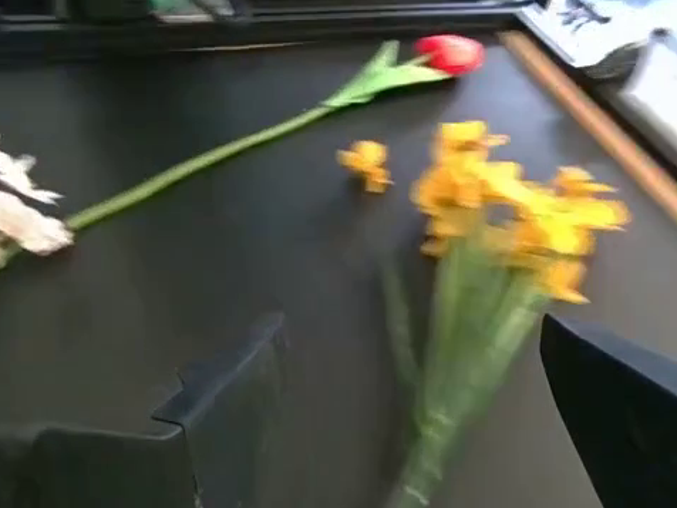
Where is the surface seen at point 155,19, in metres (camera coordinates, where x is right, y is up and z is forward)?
(-0.135, 0.174, 0.357)

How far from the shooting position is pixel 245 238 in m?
0.264

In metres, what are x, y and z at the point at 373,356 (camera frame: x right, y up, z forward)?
(0.018, -0.050, 0.227)

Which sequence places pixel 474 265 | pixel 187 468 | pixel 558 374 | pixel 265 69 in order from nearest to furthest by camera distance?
pixel 187 468 < pixel 558 374 < pixel 474 265 < pixel 265 69

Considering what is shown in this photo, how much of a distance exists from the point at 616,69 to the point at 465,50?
146mm

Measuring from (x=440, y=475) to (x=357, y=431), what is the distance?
0.040m

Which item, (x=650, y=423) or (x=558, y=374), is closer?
(x=650, y=423)

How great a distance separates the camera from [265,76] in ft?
1.184

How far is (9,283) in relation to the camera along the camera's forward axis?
0.234 metres

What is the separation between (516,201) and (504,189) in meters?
0.010

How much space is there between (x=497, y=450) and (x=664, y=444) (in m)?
0.157

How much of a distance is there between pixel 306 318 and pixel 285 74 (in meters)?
0.215

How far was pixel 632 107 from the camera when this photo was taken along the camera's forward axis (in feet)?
1.239

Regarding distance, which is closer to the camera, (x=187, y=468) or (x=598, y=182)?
(x=187, y=468)

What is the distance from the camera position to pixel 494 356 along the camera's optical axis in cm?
21.3

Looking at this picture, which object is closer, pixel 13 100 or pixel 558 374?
pixel 558 374

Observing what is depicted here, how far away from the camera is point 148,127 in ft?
1.025

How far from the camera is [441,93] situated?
1.228 feet

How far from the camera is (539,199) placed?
0.831ft

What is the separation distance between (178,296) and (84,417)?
65mm

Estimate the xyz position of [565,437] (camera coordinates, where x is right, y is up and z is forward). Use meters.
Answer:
(0.108, -0.088, 0.211)

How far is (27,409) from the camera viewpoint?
20.0cm

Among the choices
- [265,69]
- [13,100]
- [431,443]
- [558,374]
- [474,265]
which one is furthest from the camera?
[265,69]
